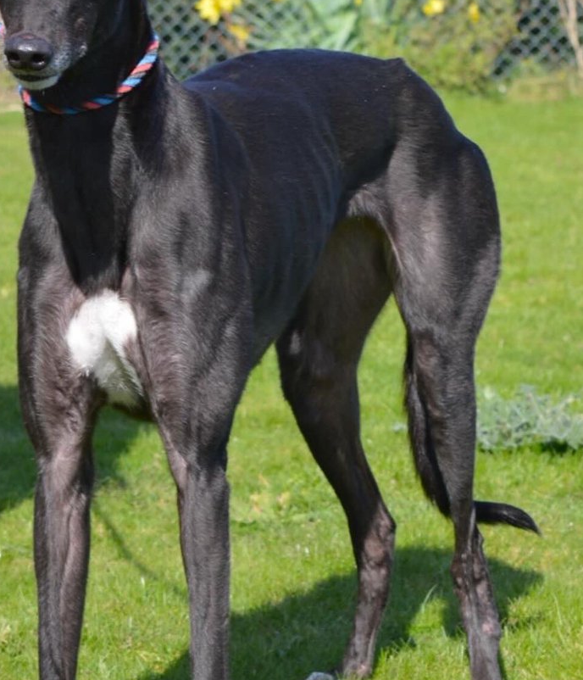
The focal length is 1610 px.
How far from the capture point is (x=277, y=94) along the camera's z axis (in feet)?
13.3

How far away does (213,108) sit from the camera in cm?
370

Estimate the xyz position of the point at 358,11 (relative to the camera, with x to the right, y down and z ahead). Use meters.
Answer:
(0.52, -2.58, 12.64)

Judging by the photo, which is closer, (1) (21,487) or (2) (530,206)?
(1) (21,487)

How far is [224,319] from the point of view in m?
3.40

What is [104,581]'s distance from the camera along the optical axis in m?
4.93

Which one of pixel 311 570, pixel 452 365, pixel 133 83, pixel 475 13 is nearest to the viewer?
pixel 133 83

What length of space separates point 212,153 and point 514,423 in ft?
9.09

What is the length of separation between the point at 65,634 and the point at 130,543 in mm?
1769

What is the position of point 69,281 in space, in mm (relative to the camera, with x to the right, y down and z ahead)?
(-461, -122, 3344)

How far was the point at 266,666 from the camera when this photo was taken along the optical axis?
175 inches

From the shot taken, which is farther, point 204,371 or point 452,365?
point 452,365

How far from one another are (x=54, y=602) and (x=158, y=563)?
1618 mm

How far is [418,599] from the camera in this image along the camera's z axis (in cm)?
489

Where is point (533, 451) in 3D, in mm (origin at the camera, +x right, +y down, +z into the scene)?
(894, 412, 5973)

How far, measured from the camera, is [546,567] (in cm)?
504

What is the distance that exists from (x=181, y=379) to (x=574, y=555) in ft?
7.16

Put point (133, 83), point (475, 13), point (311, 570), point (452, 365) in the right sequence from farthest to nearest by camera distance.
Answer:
point (475, 13) → point (311, 570) → point (452, 365) → point (133, 83)

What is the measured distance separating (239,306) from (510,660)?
1.54 m

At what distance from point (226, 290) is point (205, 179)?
9.5 inches

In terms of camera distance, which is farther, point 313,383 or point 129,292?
point 313,383

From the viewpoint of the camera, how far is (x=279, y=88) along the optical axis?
4.11 meters

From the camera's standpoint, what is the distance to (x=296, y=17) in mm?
12854
